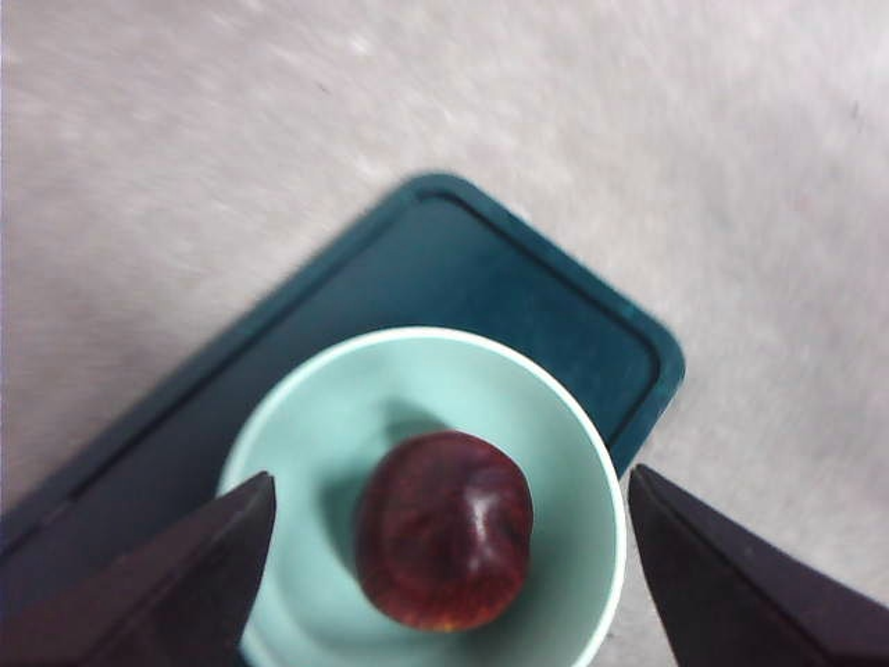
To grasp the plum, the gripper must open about 0.056 m.
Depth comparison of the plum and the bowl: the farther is the bowl.
